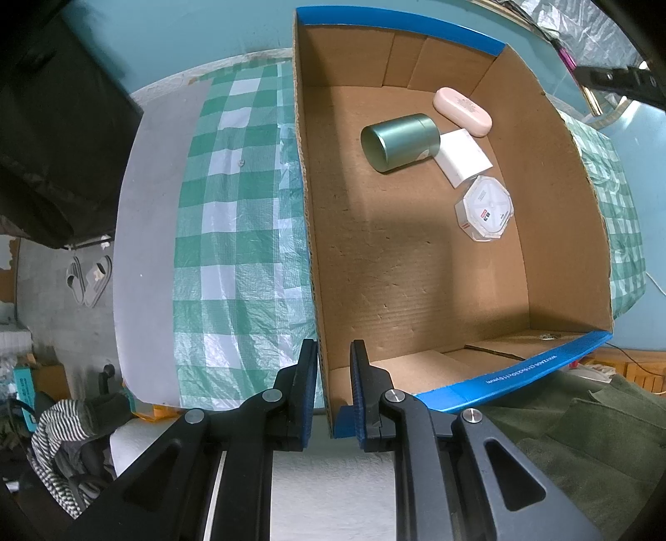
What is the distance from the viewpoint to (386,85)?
23.4 cm

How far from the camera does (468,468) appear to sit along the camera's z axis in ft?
0.156

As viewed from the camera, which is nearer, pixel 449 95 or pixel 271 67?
pixel 449 95

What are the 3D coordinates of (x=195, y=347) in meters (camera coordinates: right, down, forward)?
(-0.122, 0.061, 0.199)

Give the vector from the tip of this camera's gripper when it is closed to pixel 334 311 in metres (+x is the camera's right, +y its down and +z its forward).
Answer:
(0.003, -0.009, 0.076)

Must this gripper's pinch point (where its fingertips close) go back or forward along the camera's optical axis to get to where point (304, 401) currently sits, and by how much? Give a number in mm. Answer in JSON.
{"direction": "back", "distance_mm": 53}

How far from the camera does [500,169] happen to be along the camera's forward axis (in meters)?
0.227

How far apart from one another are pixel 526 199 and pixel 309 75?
26.6 cm

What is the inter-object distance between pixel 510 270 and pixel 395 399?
22.2cm

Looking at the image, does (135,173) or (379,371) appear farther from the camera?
(135,173)

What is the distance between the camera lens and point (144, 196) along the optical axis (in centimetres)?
21.3

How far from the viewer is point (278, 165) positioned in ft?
0.719

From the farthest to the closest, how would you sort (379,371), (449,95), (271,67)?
1. (271,67)
2. (449,95)
3. (379,371)

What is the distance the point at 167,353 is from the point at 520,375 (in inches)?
10.78

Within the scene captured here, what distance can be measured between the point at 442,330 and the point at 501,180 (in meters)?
0.184

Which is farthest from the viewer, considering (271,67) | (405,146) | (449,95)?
(271,67)

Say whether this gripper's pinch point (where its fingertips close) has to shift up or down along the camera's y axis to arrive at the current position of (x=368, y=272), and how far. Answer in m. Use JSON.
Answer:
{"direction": "up", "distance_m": 0.041}

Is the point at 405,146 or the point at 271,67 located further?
the point at 271,67

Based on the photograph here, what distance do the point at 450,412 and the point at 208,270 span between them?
0.208m

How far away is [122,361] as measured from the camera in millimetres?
194

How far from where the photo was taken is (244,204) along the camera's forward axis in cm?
21.4

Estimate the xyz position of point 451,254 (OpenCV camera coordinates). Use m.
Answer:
(0.110, -0.023, 0.215)

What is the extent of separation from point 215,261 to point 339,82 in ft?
0.774

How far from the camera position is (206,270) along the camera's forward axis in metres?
0.207

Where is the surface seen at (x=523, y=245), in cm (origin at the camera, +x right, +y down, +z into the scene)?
(20.6, -3.7, 21.6)

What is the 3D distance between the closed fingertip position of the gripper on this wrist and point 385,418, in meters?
0.063

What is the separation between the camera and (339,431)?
0.099 m
